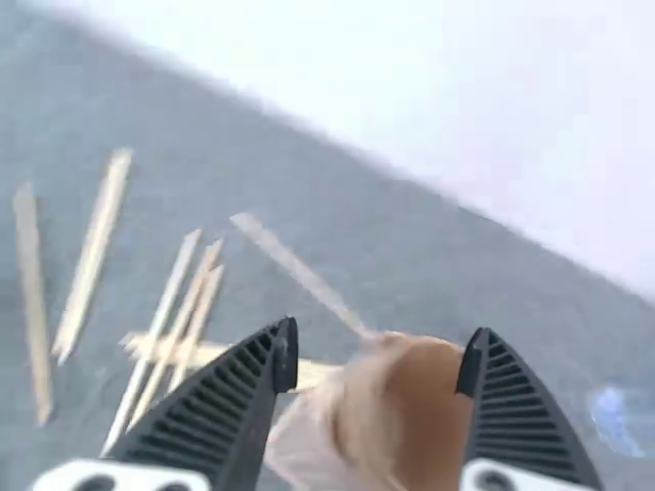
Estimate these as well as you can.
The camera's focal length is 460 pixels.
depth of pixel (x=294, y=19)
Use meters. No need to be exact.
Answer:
0.47
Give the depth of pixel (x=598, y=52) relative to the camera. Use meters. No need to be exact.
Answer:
0.41
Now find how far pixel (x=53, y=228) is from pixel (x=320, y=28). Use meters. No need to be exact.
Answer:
0.31
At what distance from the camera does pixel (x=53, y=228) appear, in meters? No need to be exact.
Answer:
0.36
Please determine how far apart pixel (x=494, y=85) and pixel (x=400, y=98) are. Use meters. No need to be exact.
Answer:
0.10
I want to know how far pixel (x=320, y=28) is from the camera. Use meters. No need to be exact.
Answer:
0.46
